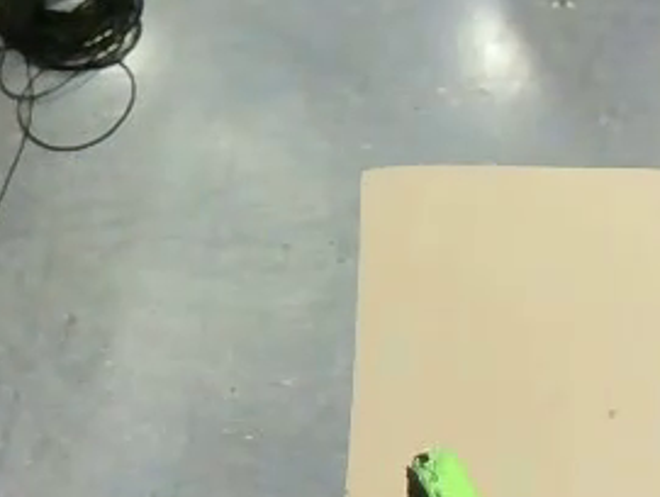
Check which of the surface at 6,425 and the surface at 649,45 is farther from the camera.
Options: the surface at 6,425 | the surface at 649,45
the surface at 649,45
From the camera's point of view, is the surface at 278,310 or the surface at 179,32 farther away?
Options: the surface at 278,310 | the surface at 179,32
the surface at 179,32
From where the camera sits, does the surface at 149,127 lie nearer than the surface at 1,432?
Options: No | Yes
No
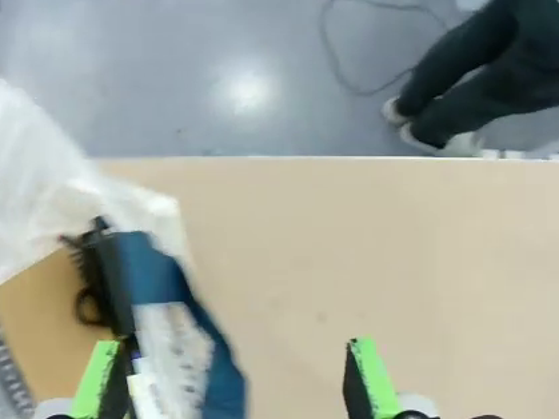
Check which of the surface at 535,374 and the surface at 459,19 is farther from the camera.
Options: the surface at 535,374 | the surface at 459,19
the surface at 459,19
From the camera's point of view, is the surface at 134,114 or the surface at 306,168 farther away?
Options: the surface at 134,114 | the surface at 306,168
the surface at 134,114
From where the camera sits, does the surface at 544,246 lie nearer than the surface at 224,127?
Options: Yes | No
Yes
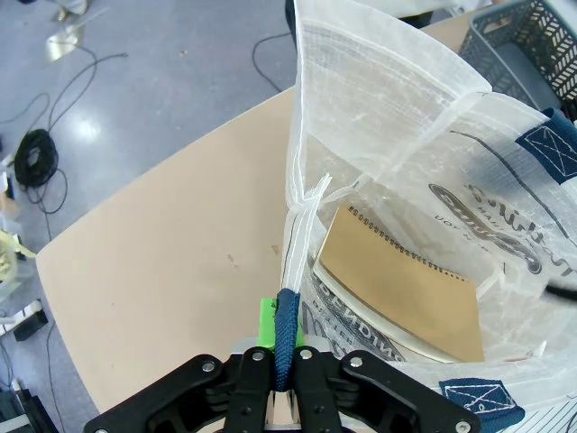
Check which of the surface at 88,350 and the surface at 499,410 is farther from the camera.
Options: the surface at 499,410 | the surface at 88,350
the surface at 88,350
